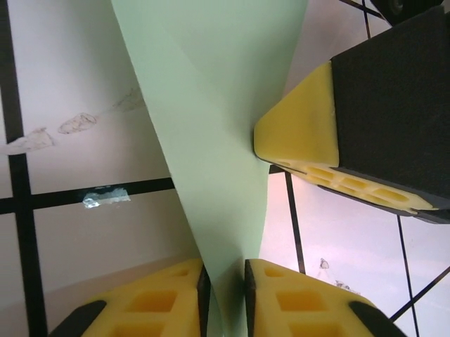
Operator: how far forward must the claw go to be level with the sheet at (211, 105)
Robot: Close to 1.3in.
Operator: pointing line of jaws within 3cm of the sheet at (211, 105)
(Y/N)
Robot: N
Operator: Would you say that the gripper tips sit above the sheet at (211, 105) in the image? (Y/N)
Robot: N.
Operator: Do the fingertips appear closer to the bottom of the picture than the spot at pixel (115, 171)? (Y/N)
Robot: Y.
